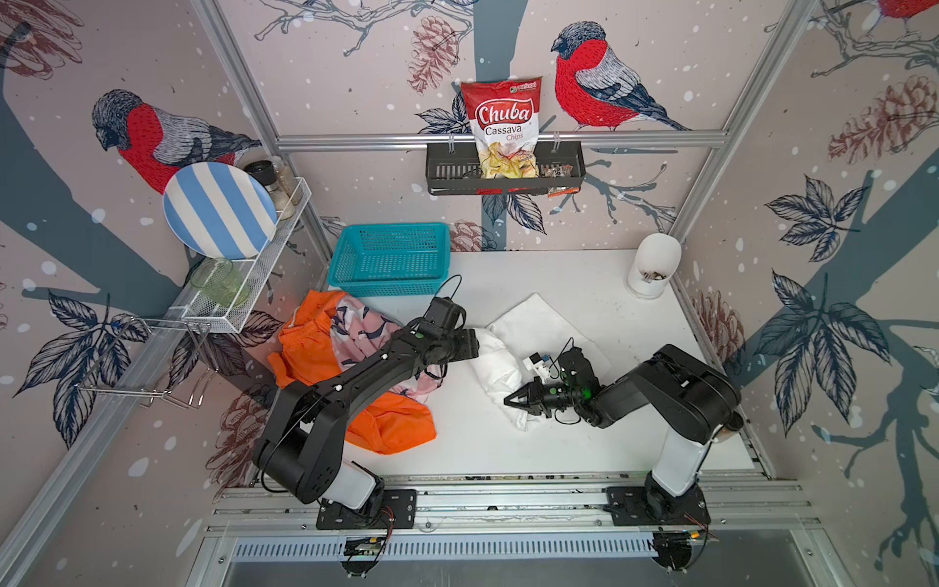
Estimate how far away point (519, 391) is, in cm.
86.0
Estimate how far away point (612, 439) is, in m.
0.848
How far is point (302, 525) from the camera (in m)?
0.733
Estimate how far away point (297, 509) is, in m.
0.767
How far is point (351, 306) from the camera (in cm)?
100.5
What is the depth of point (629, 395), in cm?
61.8
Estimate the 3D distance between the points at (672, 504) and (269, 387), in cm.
96.9
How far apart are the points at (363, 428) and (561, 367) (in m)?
0.480
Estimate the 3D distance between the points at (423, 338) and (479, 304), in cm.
44.1
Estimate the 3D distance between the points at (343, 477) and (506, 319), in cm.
60.4
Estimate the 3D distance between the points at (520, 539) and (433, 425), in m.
0.297
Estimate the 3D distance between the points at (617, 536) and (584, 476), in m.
0.124
